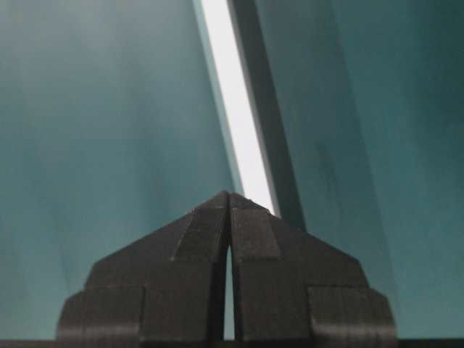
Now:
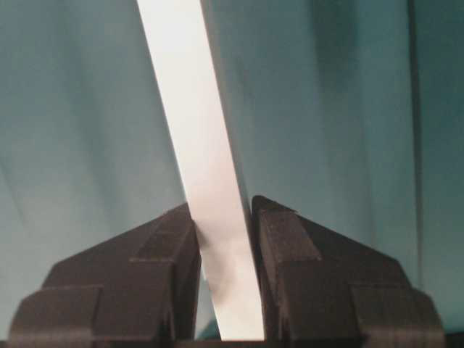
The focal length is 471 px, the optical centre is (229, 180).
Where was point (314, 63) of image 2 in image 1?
[406, 129]
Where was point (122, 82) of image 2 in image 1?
[191, 157]
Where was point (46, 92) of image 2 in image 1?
[111, 170]
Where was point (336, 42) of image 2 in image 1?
[431, 104]
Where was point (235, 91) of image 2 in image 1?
[315, 164]
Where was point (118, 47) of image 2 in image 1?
[188, 120]
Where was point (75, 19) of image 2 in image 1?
[146, 94]
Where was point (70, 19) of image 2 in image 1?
[142, 94]
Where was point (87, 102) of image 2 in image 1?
[152, 180]
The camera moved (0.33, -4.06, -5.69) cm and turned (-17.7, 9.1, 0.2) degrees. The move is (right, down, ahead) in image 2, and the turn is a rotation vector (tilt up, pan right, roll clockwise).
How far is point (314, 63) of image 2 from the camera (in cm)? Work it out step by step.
Match in image 1: (406, 129)
Lens distortion: small
Corrected for the turn = (406, 129) rotated by (17.7, -9.1, -0.2) degrees = (335, -23)
Parallax in y = -23 − 63 = -86 px
Pixels from centre = -23 − 180 = -203 px
Depth = (focal length × move down − pixels from centre × move ahead) ÷ parallax = (471 × (-4.06) − (-203) × (-5.69)) ÷ (-86) = (-1912.26 − 1155.07) ÷ (-86) = -3067.33 ÷ (-86) = 35.7 cm
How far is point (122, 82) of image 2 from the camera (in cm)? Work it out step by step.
Match in image 1: (191, 157)
Lens distortion: small
Corrected for the turn = (191, 157) rotated by (17.7, -9.1, -0.2) degrees = (108, 1)
Parallax in y = 1 − 82 = -81 px
Pixels from centre = 1 − 180 = -179 px
Depth = (focal length × move down − pixels from centre × move ahead) ÷ parallax = (471 × (-4.06) − (-179) × (-5.69)) ÷ (-81) = (-1912.26 − 1018.51) ÷ (-81) = -2930.77 ÷ (-81) = 36.2 cm
